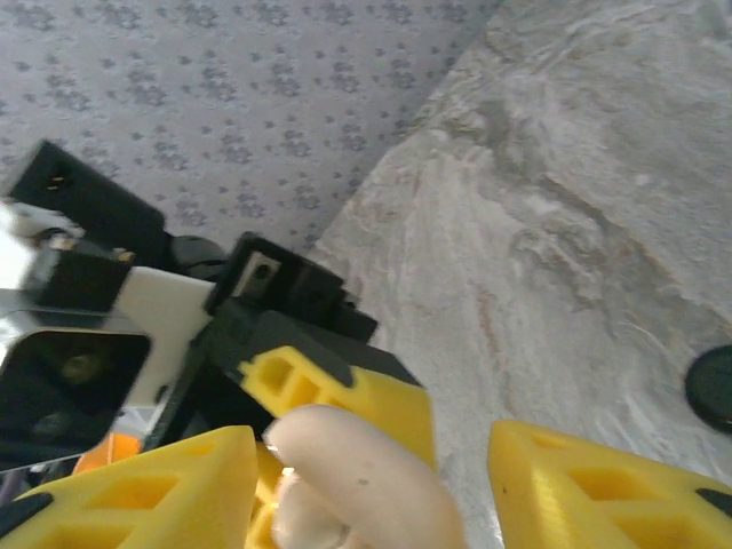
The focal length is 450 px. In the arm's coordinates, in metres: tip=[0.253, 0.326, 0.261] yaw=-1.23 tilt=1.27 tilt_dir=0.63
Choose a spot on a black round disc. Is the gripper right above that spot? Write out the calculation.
Black round disc: at (710, 372)
Spot straight below the gripper: (372, 443)
Offset right in the image ≈ 0.049 m
Offset up in the image ≈ 0.082 m
Image right, in the arm's axes = (cos(yaw), sin(yaw)) = (cos(-1.23), sin(-1.23)) = (0.334, -0.942)
Image up, in the arm's axes = (-sin(yaw), cos(yaw)) = (0.942, 0.334)
Move = offset right · image right + offset up · image up = 0.049 · (0.334, -0.942) + 0.082 · (0.942, 0.334) = (0.094, -0.019) m
Goal = tip + move = (0.253, 0.326) + (0.094, -0.019) = (0.347, 0.307) m
Length of the move = √(0.094² + (-0.019)²) = 0.096 m
Lined up (within 0.02 m)? 0.096 ≥ 0.02, so no
